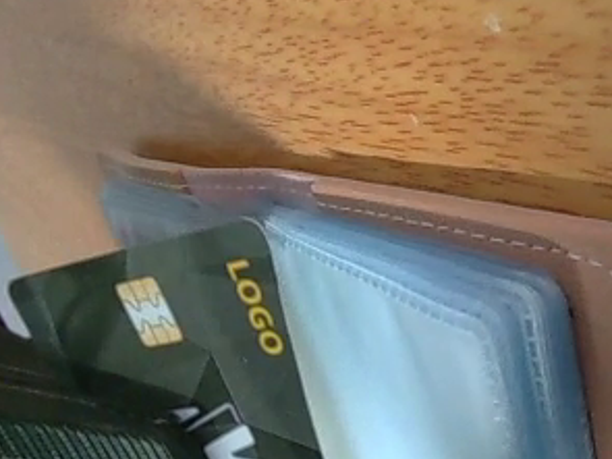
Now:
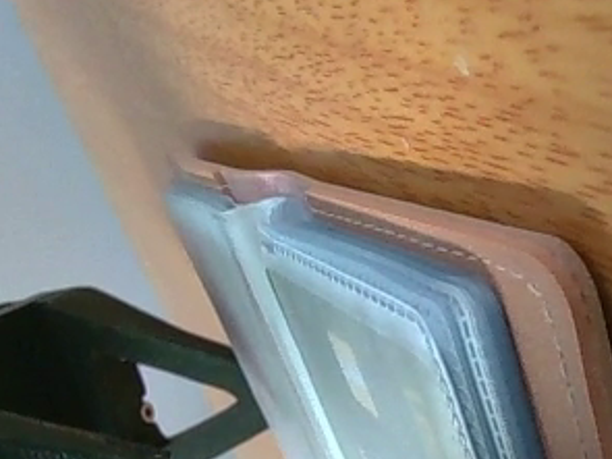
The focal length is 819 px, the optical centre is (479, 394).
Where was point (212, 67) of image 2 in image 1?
[173, 80]
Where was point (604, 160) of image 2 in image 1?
out of view
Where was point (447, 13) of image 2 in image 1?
out of view
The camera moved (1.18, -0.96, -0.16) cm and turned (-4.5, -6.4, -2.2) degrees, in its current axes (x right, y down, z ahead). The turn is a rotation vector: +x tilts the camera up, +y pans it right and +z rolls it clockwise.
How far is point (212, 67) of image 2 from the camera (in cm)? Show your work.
Match in image 1: (173, 80)
Lens distortion: small
Without the rotation = (173, 80) rotated by (4.5, 6.4, 2.2) degrees = (278, 6)
Disparity in x = 278 - 212 = 66 px
Pixels from centre = 278 - 479 = -201 px
Depth = (focal length × move right - pixels from centre × move ahead) / disparity = (819 × 1.18 - (-201) × (-0.16)) / 66 = (966.42 - 32.16) / 66 = 934.26 / 66 = 14.2 cm
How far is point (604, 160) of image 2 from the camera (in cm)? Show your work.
Match in image 1: out of view, so can't triangulate
Depth by eye ≈ 5.8 cm
